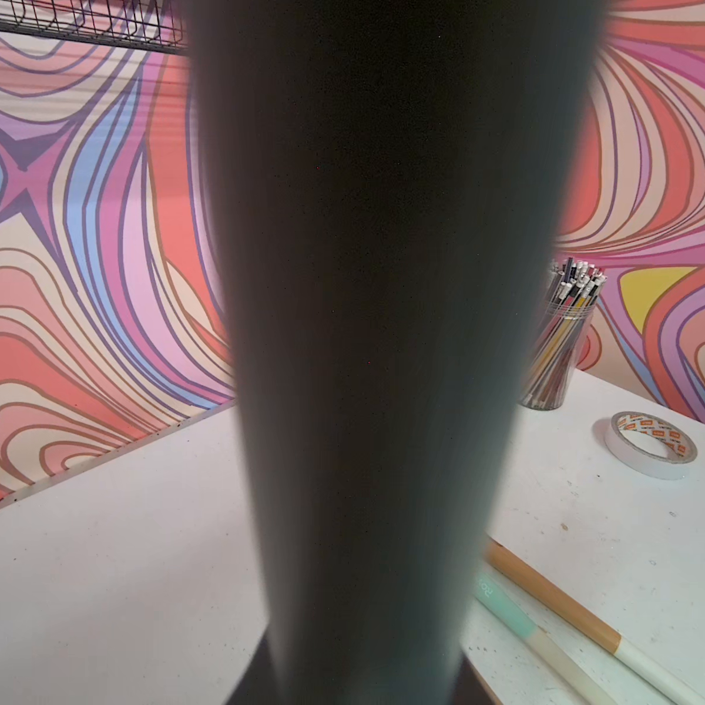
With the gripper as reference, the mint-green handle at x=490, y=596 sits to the right.
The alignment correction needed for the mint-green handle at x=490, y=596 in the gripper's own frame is 11.6 centimeters right and 24.1 centimeters down.
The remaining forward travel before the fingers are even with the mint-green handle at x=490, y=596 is 14.8 centimeters.
